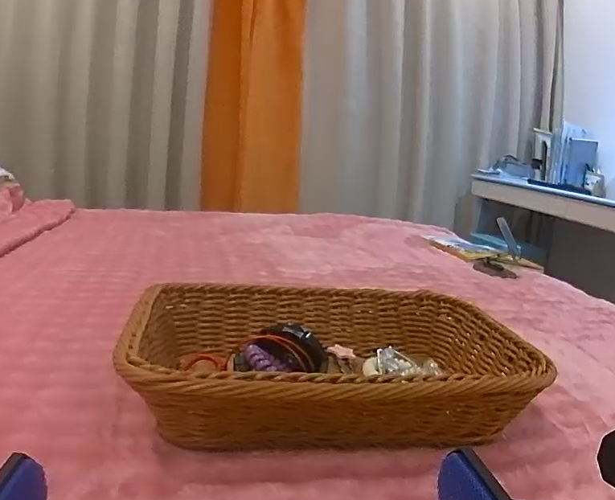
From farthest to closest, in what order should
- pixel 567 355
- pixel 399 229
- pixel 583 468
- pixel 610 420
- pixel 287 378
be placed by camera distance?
pixel 399 229
pixel 567 355
pixel 610 420
pixel 583 468
pixel 287 378

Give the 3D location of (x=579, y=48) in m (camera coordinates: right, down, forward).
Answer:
(1.430, -1.082, 2.149)

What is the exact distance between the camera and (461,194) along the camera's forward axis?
7.649 ft

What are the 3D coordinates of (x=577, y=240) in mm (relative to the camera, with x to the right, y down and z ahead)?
(1334, -86, 2184)

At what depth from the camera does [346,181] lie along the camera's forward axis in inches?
87.61

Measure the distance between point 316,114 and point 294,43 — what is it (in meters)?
0.334

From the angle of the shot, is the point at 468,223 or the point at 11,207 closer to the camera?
the point at 11,207

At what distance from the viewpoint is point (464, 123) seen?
89.65 inches

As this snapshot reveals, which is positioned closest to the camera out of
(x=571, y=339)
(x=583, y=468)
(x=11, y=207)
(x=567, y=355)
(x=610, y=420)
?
(x=583, y=468)

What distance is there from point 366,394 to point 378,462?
0.058 meters

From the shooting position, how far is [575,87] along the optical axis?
220.8 cm

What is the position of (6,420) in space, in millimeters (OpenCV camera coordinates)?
(-201, 110, 272)

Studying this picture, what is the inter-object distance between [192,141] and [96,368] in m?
1.751

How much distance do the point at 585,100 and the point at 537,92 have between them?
0.281m

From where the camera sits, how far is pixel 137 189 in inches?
78.82

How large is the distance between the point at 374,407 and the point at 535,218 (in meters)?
2.406

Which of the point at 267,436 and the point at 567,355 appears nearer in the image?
the point at 267,436

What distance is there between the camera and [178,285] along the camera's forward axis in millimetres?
416

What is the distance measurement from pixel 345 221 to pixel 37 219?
2.818ft

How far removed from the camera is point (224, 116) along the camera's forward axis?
203.0cm

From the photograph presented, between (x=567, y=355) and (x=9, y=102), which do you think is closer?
(x=567, y=355)

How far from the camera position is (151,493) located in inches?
9.03

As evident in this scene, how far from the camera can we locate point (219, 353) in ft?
1.346
